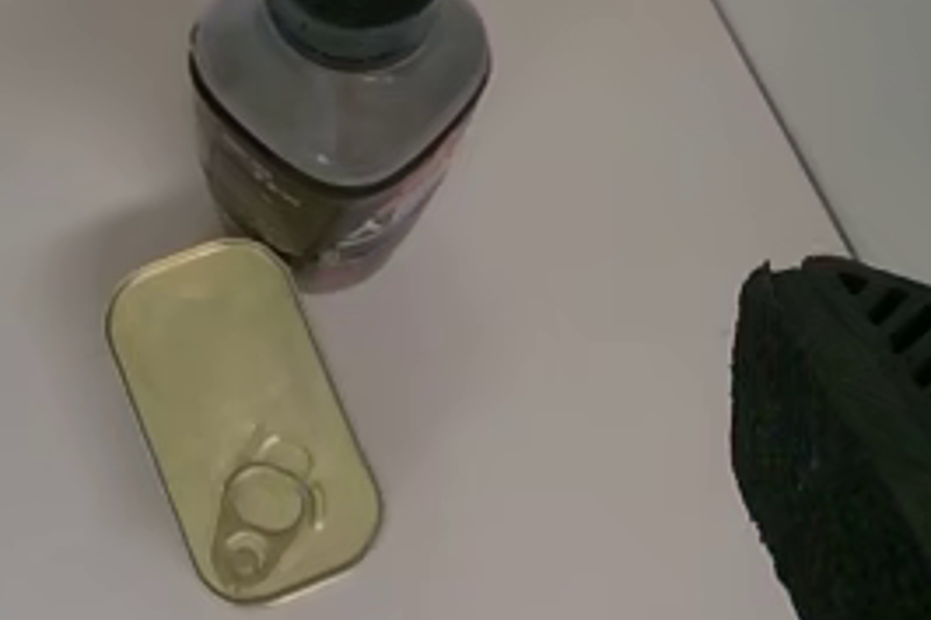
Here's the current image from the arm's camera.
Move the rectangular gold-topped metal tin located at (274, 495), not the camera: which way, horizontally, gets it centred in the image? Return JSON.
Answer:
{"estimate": "right"}
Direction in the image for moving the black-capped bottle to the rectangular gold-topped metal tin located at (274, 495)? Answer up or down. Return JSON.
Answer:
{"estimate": "down"}
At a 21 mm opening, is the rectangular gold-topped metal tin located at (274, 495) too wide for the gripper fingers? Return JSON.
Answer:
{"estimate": true}
